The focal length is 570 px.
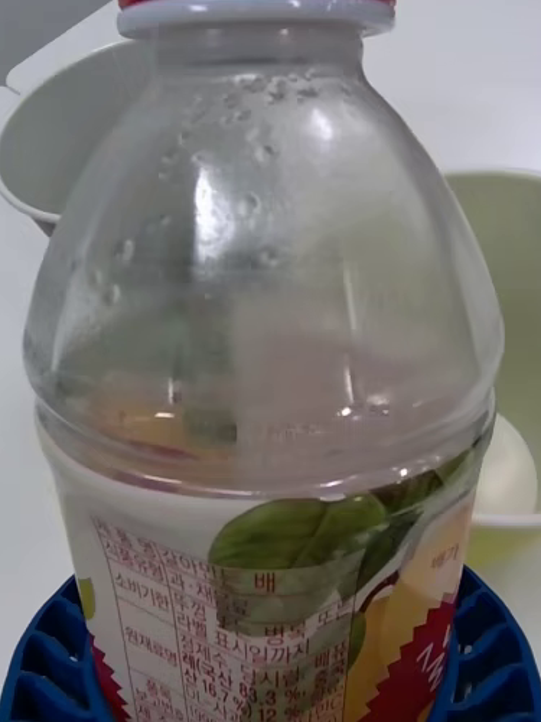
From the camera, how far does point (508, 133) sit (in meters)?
0.654

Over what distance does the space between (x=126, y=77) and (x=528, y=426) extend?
43.7cm

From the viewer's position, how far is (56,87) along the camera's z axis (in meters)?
0.456

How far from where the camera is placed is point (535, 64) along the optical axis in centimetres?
72.8

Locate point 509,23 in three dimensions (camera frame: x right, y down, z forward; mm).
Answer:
(330, -465, 790)

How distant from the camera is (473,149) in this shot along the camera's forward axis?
25.35 inches

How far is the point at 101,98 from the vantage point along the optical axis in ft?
1.575

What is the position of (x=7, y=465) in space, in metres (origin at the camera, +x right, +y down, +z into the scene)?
(-0.245, 0.098, 0.523)

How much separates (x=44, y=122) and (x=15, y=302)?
0.253m

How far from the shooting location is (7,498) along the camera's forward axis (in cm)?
50.4

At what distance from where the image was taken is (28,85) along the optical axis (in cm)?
89.1

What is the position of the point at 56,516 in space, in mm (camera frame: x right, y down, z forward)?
(-187, 136, 489)

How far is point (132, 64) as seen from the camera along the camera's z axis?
1.551 ft

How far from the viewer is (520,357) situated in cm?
42.8
